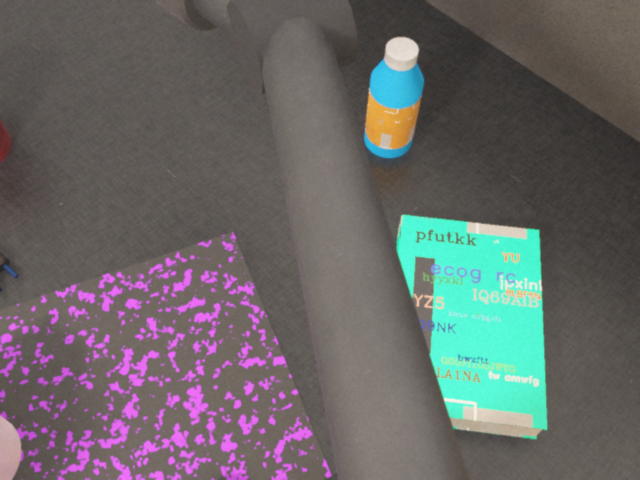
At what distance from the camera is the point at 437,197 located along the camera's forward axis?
28.04 inches

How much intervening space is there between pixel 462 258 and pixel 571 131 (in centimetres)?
23.1

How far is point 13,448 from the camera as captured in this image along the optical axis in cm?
56.0

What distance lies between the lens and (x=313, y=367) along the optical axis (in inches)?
24.32

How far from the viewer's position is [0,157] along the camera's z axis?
723 millimetres

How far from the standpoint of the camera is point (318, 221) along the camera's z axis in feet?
1.006

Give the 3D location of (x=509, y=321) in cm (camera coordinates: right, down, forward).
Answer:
(16.7, 7.2, 60.9)

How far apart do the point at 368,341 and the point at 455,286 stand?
380 millimetres

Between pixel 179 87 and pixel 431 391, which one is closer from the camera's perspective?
pixel 431 391

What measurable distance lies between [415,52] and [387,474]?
482mm

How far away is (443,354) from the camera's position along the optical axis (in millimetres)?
593

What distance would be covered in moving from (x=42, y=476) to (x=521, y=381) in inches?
15.90

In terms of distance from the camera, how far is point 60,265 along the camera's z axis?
666mm

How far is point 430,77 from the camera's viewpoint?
0.797m

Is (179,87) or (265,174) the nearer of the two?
(265,174)

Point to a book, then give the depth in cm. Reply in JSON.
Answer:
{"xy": [480, 320], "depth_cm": 60.9}

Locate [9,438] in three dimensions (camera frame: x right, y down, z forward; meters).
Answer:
(-0.249, 0.159, 0.555)

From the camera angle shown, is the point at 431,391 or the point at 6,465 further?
the point at 6,465
